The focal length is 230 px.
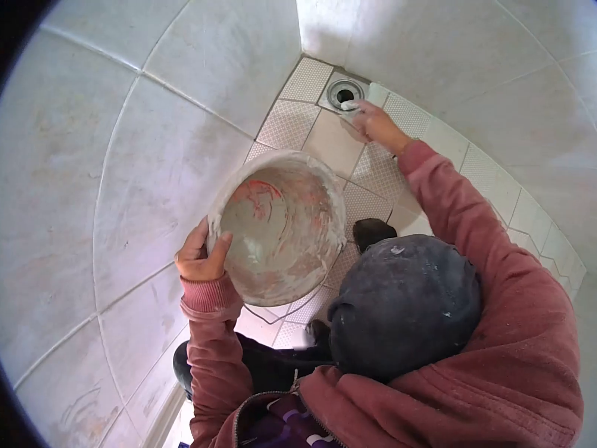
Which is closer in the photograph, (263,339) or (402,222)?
(402,222)

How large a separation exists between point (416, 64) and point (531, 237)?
0.66 m

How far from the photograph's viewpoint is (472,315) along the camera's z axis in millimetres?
115

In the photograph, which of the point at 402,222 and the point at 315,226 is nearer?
the point at 315,226

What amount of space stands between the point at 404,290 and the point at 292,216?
15.79 inches

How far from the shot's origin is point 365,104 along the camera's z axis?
368mm

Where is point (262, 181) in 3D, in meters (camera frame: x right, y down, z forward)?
(-0.077, -0.090, 0.476)

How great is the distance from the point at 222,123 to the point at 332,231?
27.2 centimetres

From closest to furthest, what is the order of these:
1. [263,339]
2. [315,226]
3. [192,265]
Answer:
[192,265], [315,226], [263,339]

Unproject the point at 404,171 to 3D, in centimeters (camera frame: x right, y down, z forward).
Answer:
(17.0, -8.6, 33.7)

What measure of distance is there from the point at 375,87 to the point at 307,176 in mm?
296

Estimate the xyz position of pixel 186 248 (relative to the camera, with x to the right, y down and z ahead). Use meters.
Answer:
(-0.150, 0.031, 0.279)

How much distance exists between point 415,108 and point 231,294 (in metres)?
0.55

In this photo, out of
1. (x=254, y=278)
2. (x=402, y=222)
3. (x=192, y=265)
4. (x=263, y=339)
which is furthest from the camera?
(x=263, y=339)

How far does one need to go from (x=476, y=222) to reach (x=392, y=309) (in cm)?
19.2

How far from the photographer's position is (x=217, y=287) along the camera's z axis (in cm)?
26.9

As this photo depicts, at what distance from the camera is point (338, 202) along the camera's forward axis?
398 millimetres

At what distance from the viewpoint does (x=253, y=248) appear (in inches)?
18.90

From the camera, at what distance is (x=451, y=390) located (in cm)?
7.8

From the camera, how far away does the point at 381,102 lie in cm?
46.2

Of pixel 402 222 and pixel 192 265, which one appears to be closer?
pixel 192 265

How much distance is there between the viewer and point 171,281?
0.38 meters

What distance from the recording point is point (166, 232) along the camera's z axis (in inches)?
12.17
